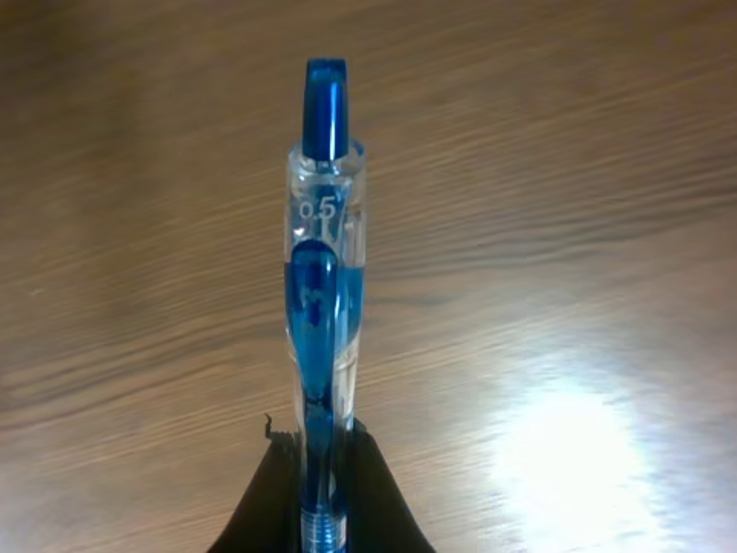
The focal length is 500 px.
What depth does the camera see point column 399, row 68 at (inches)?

8.7 inches or so.

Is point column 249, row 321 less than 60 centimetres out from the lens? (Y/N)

Y

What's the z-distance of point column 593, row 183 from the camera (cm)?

Maybe 23.8 centimetres.

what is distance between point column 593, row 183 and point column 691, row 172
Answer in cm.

I get 4.6 centimetres.

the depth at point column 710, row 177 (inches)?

That's 9.6 inches.

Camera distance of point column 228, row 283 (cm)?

22.8 centimetres from the camera.

